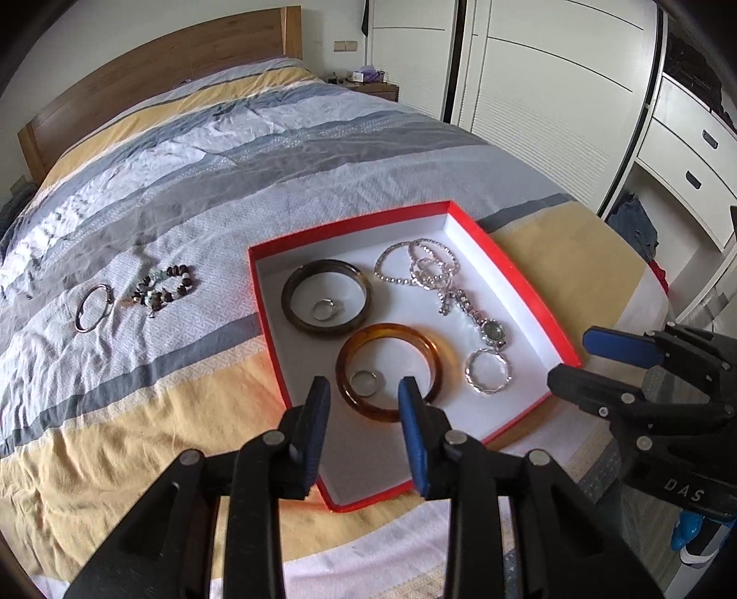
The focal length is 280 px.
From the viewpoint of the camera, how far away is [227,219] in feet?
0.974

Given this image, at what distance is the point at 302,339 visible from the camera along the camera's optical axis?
0.214m

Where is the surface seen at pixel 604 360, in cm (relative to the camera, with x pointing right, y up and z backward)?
(23.0, -4.8, -19.8)

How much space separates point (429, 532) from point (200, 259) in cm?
31.2

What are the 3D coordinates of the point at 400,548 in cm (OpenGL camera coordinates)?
(2.1, -14.3, -12.5)

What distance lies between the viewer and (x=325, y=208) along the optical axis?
0.303m

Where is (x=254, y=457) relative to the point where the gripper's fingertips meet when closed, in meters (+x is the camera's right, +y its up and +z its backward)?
(-0.031, -0.006, 0.064)

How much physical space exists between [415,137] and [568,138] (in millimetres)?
812

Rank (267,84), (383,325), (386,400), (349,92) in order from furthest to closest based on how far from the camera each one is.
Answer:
(267,84) > (349,92) > (383,325) > (386,400)

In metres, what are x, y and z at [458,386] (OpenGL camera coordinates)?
(0.069, -0.057, -0.197)

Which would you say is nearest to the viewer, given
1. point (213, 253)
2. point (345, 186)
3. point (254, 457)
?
point (254, 457)

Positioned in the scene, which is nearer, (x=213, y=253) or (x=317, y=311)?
(x=317, y=311)

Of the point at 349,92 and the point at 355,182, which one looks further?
the point at 349,92

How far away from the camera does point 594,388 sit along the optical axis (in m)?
0.096

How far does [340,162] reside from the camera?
371mm

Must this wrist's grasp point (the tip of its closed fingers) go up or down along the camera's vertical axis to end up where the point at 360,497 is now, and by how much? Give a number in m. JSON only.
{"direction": "down", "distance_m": 0.083}

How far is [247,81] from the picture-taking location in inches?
35.35

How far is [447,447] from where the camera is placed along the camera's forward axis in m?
0.075

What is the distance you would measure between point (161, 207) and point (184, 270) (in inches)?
7.56

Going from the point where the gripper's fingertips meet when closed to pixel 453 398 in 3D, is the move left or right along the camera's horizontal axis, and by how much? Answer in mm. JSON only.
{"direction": "right", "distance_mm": 64}

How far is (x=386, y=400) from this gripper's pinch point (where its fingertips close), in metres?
0.067

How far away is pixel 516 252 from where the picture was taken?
0.276 meters

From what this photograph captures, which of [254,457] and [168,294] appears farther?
[168,294]

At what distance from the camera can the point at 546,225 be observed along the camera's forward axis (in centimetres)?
30.9

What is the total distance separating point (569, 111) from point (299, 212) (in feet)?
3.686

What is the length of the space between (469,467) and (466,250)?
0.805 ft

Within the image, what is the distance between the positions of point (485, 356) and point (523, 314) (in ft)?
0.184
